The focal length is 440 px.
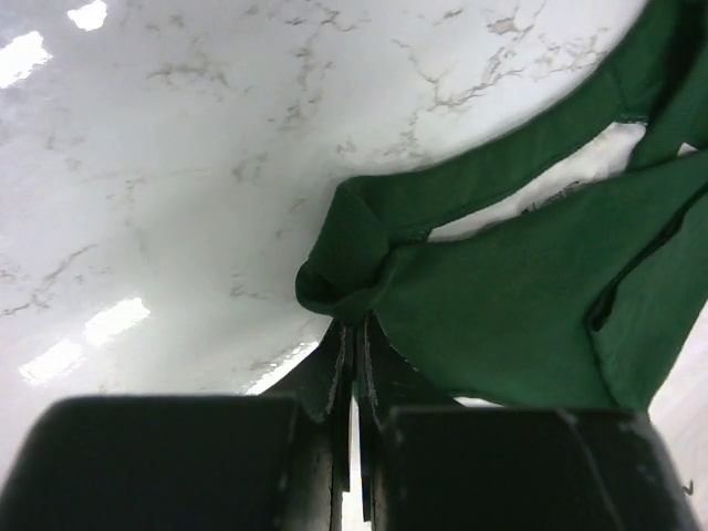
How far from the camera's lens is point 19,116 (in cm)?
10.3

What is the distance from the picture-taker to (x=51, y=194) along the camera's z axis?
11.1cm

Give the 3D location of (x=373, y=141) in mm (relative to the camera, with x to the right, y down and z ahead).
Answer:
(4, -42, 143)

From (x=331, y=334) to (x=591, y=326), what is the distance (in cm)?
16.8

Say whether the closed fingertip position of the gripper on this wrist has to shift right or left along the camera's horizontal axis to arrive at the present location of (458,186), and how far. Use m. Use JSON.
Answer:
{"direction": "right", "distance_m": 0.038}

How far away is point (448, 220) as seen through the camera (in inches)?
6.58

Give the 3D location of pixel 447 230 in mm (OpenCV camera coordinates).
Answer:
(34, -14, 172)

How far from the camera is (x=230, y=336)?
148mm

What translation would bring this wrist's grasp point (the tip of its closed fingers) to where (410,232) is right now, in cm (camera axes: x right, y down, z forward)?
(2.1, -3.1, 1.3)

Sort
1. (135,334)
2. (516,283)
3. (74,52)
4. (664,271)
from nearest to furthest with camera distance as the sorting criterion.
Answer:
(74,52) → (135,334) → (516,283) → (664,271)

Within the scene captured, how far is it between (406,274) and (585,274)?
0.102 m

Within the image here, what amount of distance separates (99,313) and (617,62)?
0.687 feet

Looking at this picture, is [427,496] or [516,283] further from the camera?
[516,283]

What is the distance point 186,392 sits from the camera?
149 mm

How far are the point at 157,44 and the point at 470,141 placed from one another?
0.346 feet

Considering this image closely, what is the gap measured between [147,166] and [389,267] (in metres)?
0.086

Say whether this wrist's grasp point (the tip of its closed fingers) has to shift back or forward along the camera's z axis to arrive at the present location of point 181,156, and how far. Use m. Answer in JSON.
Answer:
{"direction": "back", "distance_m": 0.029}

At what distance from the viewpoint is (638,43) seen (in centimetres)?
17.2

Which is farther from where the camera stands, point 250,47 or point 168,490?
point 250,47

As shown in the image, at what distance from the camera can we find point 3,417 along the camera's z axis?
127 millimetres

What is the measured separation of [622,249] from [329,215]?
0.158 metres

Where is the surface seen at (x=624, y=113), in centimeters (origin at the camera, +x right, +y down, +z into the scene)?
(11.2, -6.5, 18.3)

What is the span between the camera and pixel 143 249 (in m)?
0.126

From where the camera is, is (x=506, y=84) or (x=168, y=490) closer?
(x=168, y=490)

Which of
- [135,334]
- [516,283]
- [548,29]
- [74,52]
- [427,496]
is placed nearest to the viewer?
[427,496]

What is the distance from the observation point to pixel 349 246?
0.487 ft

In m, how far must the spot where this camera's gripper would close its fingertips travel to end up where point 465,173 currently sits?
0.068
